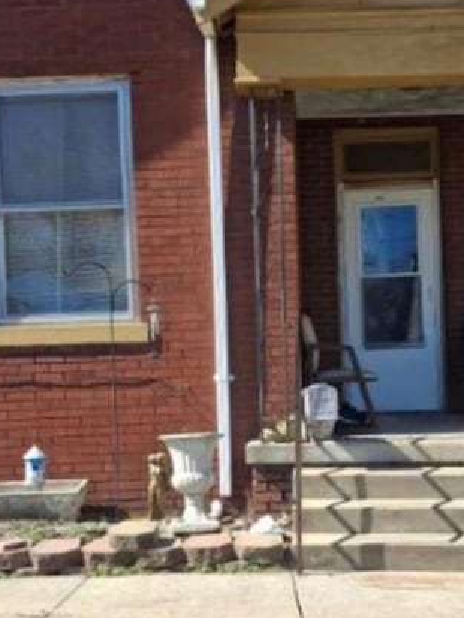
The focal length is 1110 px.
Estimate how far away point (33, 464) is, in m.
8.41
